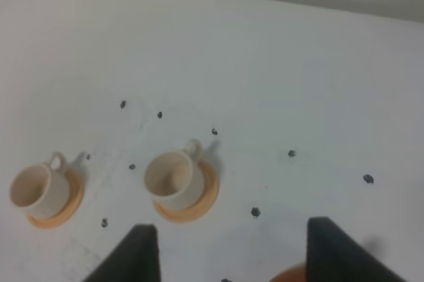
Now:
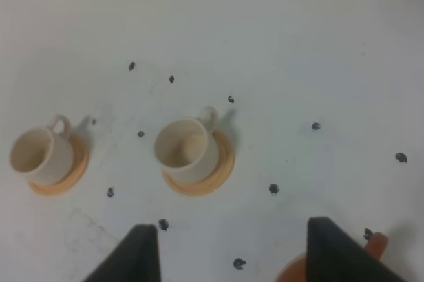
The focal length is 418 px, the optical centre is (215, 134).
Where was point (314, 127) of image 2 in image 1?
[290, 154]
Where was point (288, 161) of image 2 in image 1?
[268, 186]
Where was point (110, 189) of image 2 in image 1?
[104, 220]
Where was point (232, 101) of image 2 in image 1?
[216, 133]
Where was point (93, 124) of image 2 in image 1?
[87, 159]
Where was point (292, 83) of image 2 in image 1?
[268, 115]
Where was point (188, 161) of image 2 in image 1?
[176, 190]
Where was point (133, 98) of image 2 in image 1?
[125, 133]
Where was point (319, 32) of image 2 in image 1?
[291, 69]
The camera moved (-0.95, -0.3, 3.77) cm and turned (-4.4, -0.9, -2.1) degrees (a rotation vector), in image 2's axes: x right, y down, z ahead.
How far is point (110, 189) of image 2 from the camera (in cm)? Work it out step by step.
Same point in image 1: (104, 220)
Lens distortion: small
Without the rotation = (104, 220) rotated by (4.4, 0.9, 2.1) degrees = (110, 183)
Disparity in y = 183 - 189 = -6 px, too small to triangulate
Depth ≈ 43.0 cm
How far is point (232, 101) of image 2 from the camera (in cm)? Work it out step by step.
Same point in image 1: (216, 133)
Lens distortion: small
Without the rotation = (216, 133) rotated by (4.4, 0.9, 2.1) degrees = (223, 101)
Disparity in x = 223 - 232 = -9 px, too small to triangulate
Depth ≈ 43.1 cm
